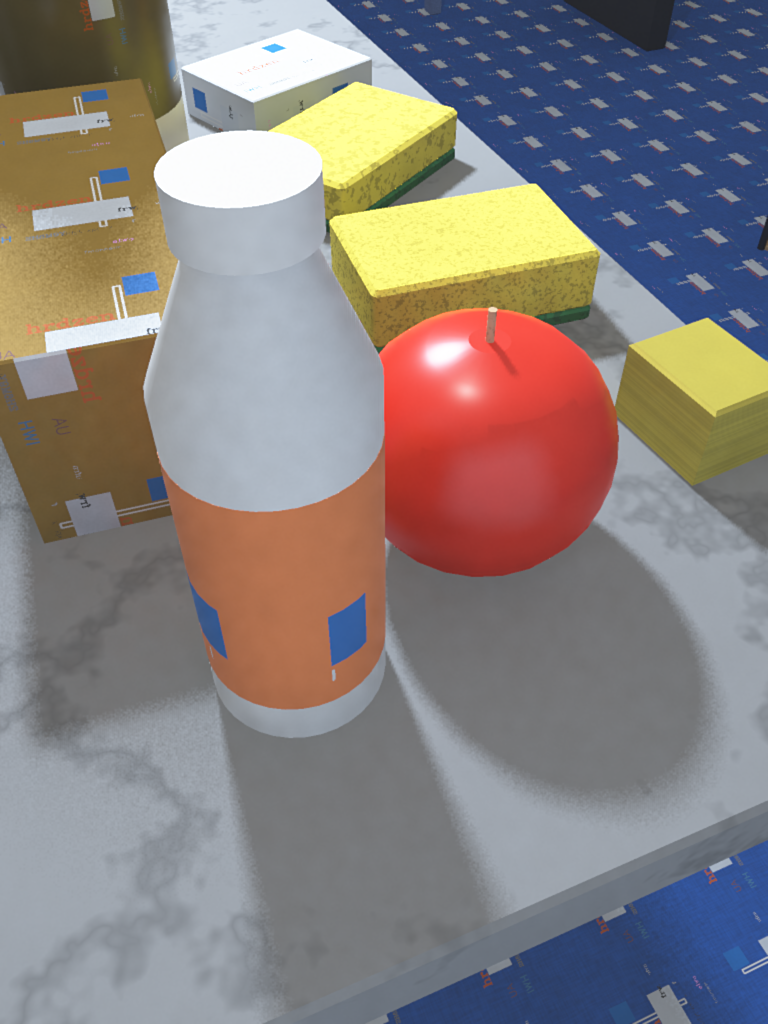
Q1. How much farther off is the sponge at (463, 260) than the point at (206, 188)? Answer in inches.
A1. 8.4 inches.

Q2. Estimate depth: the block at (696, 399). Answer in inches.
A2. 12.1 inches.

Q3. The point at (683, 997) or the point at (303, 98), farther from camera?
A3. The point at (683, 997).

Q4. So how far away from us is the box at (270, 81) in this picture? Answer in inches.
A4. 20.2 inches.

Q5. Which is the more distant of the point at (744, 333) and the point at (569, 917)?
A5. The point at (744, 333).

